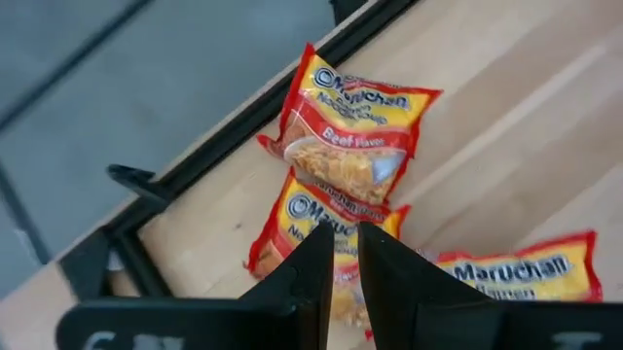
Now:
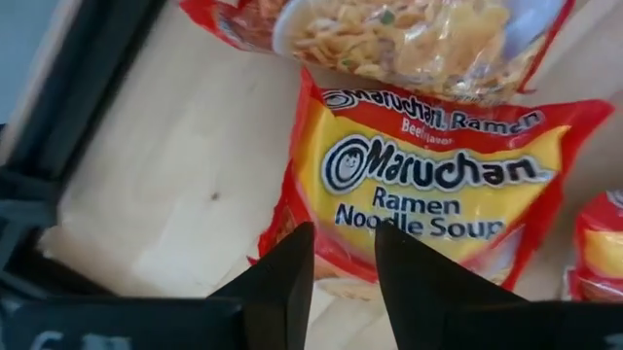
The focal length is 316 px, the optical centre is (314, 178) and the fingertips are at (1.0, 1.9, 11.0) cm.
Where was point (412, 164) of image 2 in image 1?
[334, 223]
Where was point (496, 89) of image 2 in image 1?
[374, 196]
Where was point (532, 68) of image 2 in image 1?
[390, 190]
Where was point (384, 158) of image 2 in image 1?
[318, 212]
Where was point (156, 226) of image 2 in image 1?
[202, 235]
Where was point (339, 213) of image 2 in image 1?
[290, 228]
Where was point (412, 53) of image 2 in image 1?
[334, 170]
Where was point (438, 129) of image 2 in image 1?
[351, 212]
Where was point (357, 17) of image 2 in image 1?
[314, 152]
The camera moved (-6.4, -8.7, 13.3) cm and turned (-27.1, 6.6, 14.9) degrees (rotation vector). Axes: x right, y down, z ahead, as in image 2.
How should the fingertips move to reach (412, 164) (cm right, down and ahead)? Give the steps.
Same point in image 1: (334, 223)
Lens distortion: small
Corrected for the turn = (334, 223) rotated by (27.1, -6.6, -14.9) degrees = (288, 69)
Disparity in x = 288 - 412 = -124 px
Pixels from centre = 288 - 314 = -26 px
Depth = (focal length * move right - pixels from centre * move ahead) / disparity = (316 * (-6.4) - (-26) * 13.3) / (-124) = (-2022.4 - (-345.8)) / (-124) = -1676.6 / (-124) = 13.5 cm
Right of the camera = (x - centre x) * depth / focal length = (412 - 314) * 13.5 / 316 = 4.2 cm
Down from the camera = (y - centre y) * depth / focal length = (164 - 178) * 13.5 / 316 = -0.6 cm
Offset = (right, down, depth) - fingertips = (4.2, -0.6, 13.5) - (1.0, 1.9, 11.0) = (3.2, -2.5, 2.5) cm
Between the fingers? no
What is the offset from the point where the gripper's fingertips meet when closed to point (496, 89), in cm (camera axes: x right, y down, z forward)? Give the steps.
Same point in image 1: (374, 196)
Lens distortion: small
Corrected for the turn = (374, 196) rotated by (27.1, -6.6, -14.9) degrees = (323, 28)
Disparity in x = 323 - 496 = -173 px
Pixels from centre = 323 - 314 = 9 px
Depth = (focal length * move right - pixels from centre * move ahead) / disparity = (316 * (-6.4) - 9 * 13.3) / (-173) = (-2022.4 - 119.7) / (-173) = -2142.1 / (-173) = 12.4 cm
Right of the camera = (x - centre x) * depth / focal length = (496 - 314) * 12.4 / 316 = 7.1 cm
Down from the camera = (y - centre y) * depth / focal length = (89 - 178) * 12.4 / 316 = -3.5 cm
Offset = (right, down, depth) - fingertips = (7.1, -3.5, 12.4) - (1.0, 1.9, 11.0) = (6.1, -5.4, 1.4) cm
Between the fingers? no
